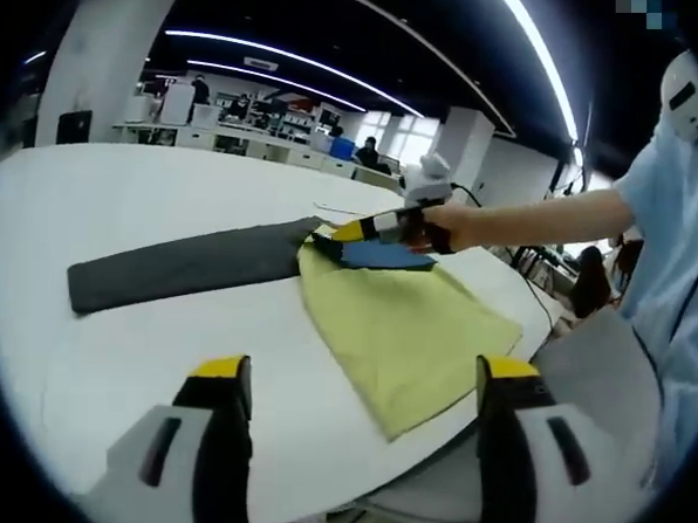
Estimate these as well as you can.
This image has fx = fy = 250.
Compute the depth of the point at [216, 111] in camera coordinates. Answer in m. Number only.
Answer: 1.672
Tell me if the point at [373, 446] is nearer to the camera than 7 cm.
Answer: no
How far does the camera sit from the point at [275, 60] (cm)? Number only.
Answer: 405.0
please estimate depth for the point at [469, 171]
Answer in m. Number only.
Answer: 4.065
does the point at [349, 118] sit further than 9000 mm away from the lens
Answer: no
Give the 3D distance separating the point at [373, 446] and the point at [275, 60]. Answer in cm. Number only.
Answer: 635.5
